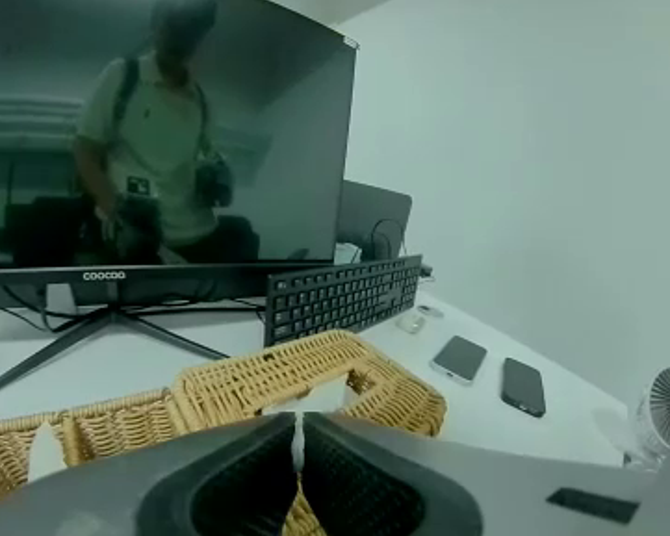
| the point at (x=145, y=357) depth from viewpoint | 29 centimeters |
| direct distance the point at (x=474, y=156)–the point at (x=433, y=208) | 19 centimeters |
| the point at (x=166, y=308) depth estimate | 40 centimeters |
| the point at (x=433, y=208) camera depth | 82 centimeters |
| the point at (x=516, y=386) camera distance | 41 centimeters |
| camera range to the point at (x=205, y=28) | 24 centimeters |
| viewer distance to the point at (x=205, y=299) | 45 centimeters |
